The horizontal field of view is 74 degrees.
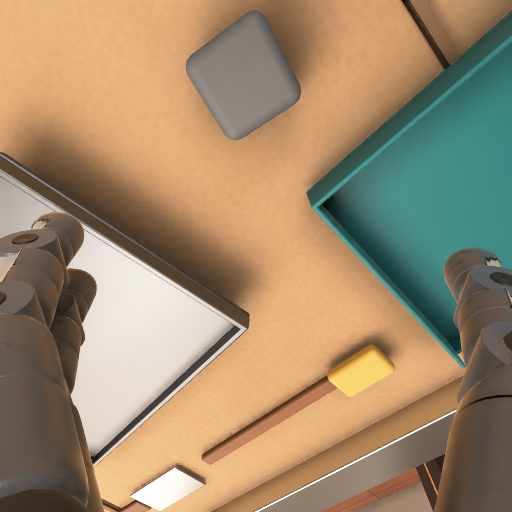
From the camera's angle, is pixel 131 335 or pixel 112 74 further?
pixel 131 335

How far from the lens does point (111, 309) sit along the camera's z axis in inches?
11.71

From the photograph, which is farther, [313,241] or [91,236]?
[313,241]

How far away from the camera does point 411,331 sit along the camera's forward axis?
0.341m

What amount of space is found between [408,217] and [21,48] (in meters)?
0.308

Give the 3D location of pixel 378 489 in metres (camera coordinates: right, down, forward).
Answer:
(0.653, 1.245, 1.814)

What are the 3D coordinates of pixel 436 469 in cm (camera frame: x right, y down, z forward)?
(40.3, 47.7, 76.0)

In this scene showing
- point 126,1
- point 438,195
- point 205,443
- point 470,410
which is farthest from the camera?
point 205,443

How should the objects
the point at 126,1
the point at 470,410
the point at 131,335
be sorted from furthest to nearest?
the point at 131,335, the point at 126,1, the point at 470,410

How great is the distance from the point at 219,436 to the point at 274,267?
0.818 ft

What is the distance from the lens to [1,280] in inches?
3.11

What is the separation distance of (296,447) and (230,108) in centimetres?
40.6

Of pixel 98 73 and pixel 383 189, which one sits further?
pixel 383 189

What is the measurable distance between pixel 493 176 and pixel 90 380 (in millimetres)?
411

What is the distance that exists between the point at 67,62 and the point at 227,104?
12.4 centimetres

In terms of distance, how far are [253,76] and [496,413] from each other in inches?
7.66

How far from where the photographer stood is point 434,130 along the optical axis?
0.814ft

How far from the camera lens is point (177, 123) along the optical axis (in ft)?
0.825

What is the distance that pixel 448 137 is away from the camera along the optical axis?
25.0 cm

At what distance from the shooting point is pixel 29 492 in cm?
3.9

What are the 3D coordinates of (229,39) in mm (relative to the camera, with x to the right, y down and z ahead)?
(-15, -120, 189)

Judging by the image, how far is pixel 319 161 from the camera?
263 mm

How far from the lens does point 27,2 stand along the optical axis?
21.8cm
